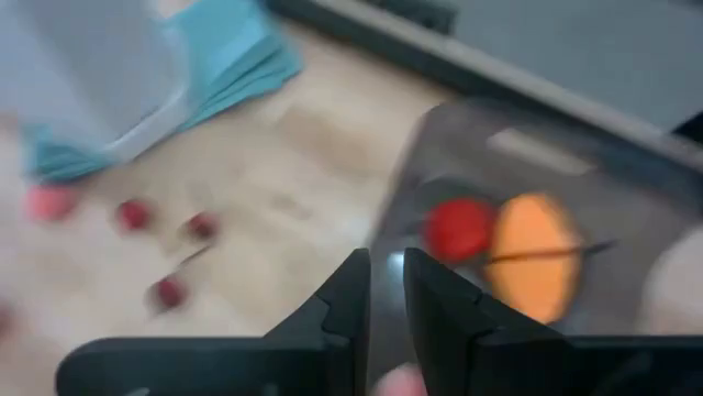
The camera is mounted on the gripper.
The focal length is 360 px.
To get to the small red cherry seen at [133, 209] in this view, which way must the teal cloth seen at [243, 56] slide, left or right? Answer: Left
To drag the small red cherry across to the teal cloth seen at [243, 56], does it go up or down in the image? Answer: Up
